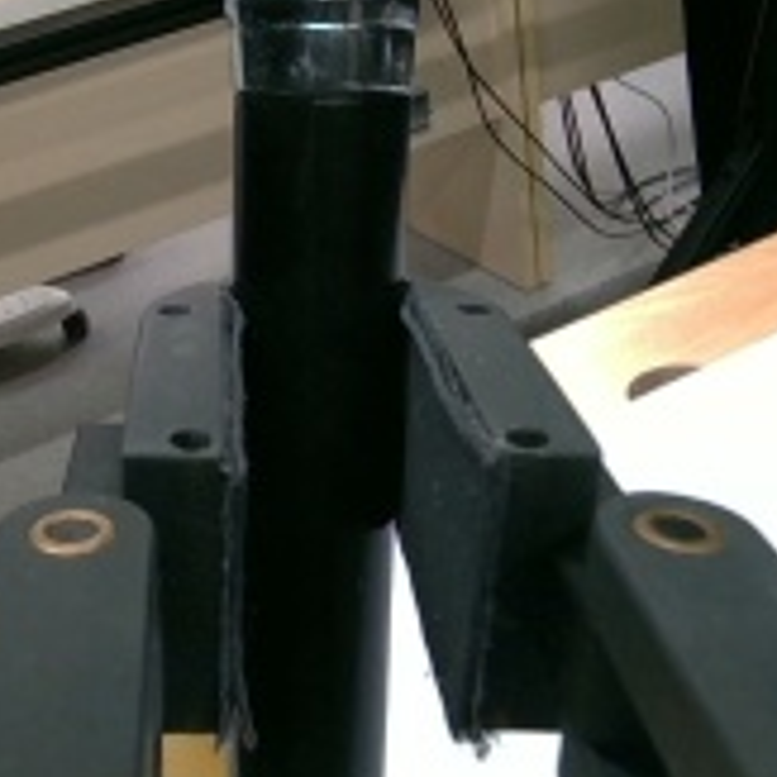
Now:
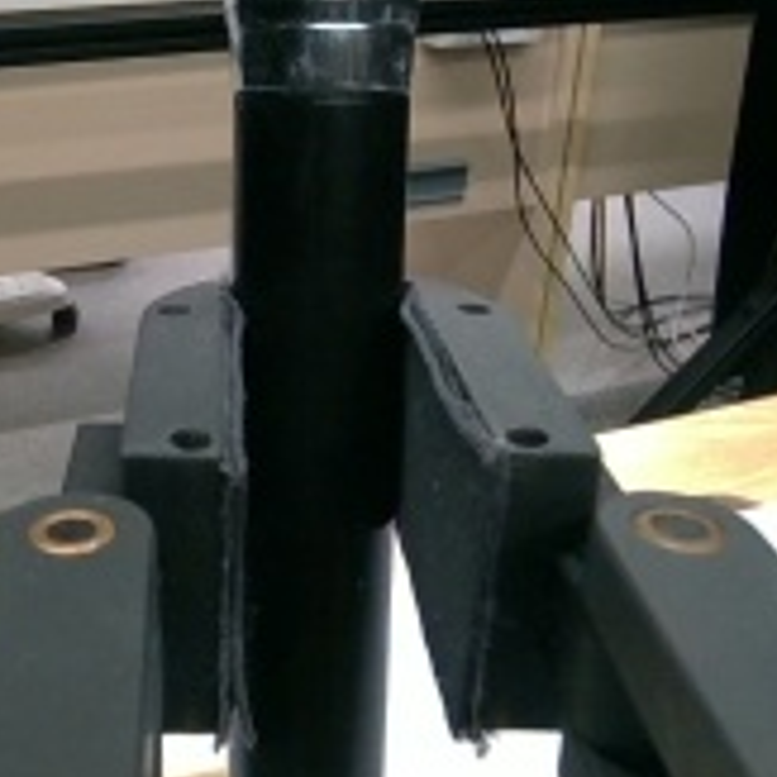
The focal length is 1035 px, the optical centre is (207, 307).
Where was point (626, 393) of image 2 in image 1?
[630, 278]
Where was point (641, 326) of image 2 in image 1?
[634, 211]
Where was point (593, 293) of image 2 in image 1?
[579, 189]
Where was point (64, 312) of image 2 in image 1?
[73, 319]
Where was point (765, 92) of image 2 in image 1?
out of view
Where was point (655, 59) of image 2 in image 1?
out of view
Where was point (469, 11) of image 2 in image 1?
out of view
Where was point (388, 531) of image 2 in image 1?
on the gripper
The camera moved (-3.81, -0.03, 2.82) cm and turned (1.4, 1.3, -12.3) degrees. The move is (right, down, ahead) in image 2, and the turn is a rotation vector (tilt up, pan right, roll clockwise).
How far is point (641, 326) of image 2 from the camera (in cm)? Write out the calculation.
In image 1: (634, 211)
Lens distortion: small
Corrected for the turn = (634, 211) rotated by (-1.4, -1.3, 12.3) degrees = (614, 327)
Shift in x = 614 - 641 = -27 px
Pixels from centre = 614 - 207 = 407 px
Depth = (focal length × move right - pixels from centre × move ahead) / shift = (1035 × (-3.81) - 407 × 2.82) / (-27) = (-3943.35 - 1147.74) / (-27) = -5091.09 / (-27) = 188.6 cm
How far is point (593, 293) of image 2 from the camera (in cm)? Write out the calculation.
In image 1: (579, 189)
Lens distortion: small
Corrected for the turn = (579, 189) rotated by (-1.4, -1.3, 12.3) degrees = (566, 294)
Shift in x = 566 - 593 = -27 px
Pixels from centre = 566 - 207 = 359 px
Depth = (focal length × move right - pixels from centre × move ahead) / shift = (1035 × (-3.81) - 359 × 2.82) / (-27) = (-3943.35 - 1012.38) / (-27) = -4955.73 / (-27) = 183.5 cm
